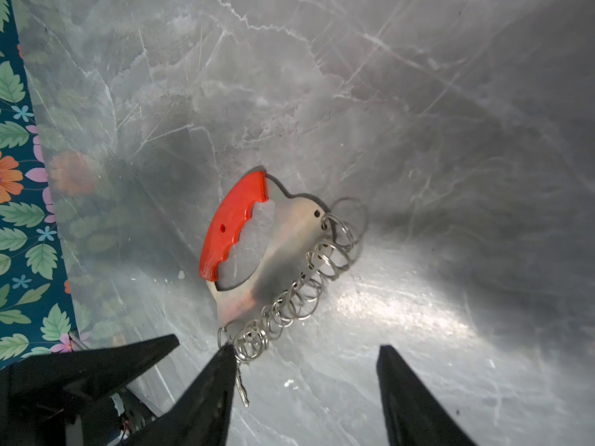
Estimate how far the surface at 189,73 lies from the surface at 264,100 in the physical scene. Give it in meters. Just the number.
0.089
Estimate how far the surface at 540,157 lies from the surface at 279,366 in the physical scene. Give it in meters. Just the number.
0.195
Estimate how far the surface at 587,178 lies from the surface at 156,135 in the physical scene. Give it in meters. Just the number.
0.301
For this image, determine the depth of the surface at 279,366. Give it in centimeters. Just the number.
19.6
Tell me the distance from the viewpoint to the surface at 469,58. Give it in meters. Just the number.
0.098
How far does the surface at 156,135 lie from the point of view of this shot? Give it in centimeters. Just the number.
25.1
